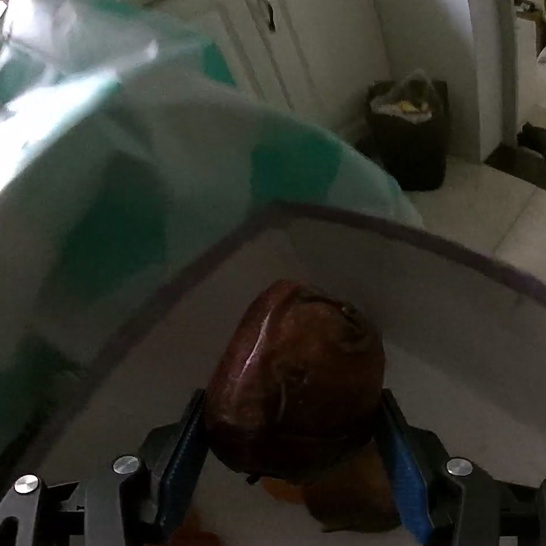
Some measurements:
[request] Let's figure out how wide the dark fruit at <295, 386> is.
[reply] 5.4cm
